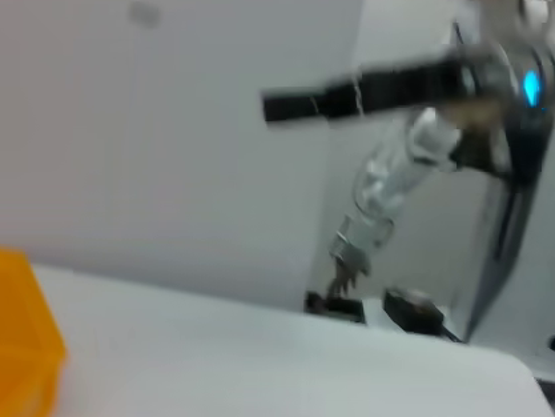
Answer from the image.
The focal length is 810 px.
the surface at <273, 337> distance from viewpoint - 71.0 cm
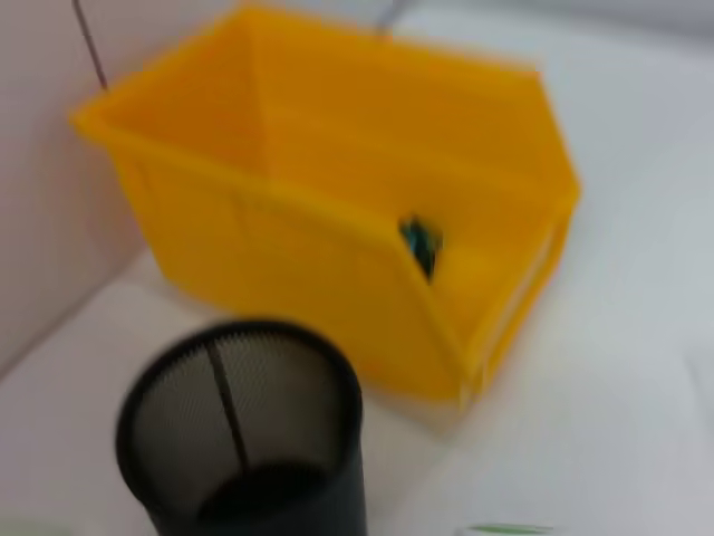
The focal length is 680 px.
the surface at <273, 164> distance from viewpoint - 44.0 cm
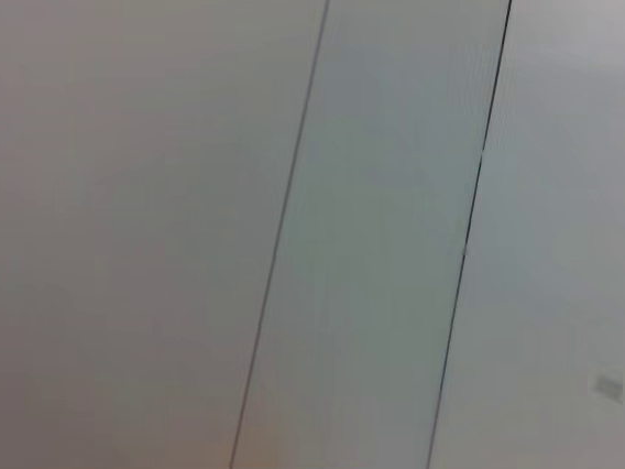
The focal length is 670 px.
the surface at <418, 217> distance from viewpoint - 76.6 cm
